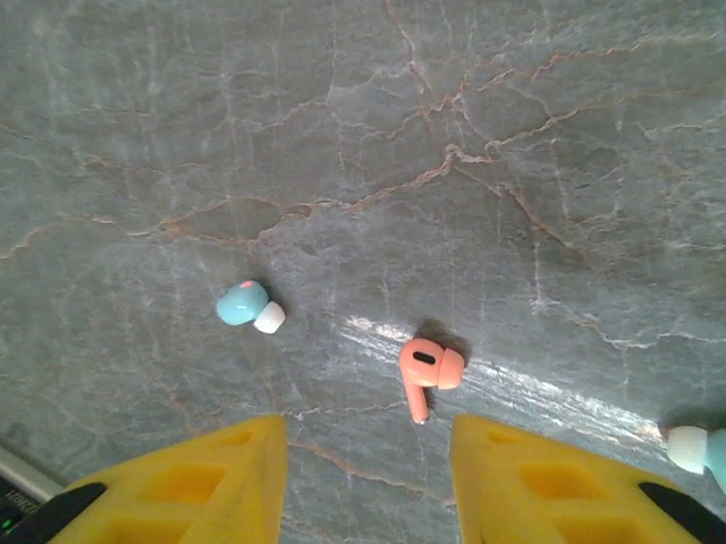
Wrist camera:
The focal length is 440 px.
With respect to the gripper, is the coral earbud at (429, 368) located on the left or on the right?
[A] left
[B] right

[B]

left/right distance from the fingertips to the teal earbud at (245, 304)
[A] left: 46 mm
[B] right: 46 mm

[A]

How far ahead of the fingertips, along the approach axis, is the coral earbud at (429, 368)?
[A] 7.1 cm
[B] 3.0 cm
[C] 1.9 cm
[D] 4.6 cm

[D]

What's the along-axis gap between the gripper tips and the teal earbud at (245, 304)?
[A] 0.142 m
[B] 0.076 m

[B]

